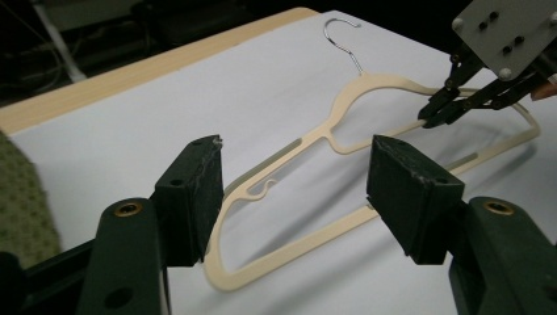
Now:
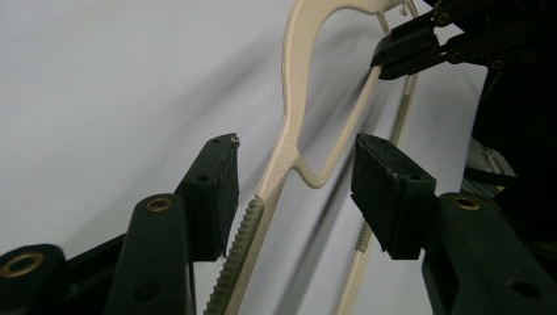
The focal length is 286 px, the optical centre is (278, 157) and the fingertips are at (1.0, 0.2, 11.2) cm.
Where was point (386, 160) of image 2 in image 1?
[409, 163]
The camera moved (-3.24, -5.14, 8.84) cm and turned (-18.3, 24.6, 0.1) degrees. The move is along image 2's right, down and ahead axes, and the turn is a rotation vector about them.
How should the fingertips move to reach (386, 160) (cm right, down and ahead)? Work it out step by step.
In image 1: (409, 163)
Lens distortion: small
Without the rotation = (409, 163) rotated by (18.3, -24.6, -0.1) degrees = (280, 71)
Parallax in x = 280 - 386 = -106 px
Pixels from centre = 280 - 278 = 2 px
Depth = (focal length · move right - pixels from centre · move ahead) / parallax = (286 · (-3.24) - 2 · 8.84) / (-106) = (-926.64 - 17.68) / (-106) = -944.32 / (-106) = 8.9 cm
Right of the camera = (x - centre x) · depth / focal length = (386 - 278) · 8.9 / 286 = 3.4 cm
Down from the camera = (y - centre y) · depth / focal length = (160 - 157) · 8.9 / 286 = 0.1 cm
From the fingertips = (right, down, depth) - fingertips = (3.4, 0.1, 8.9) - (1.0, 0.2, 11.2) = (2.4, -0.1, -2.3) cm
Would closing now pinch that exact spot? maybe
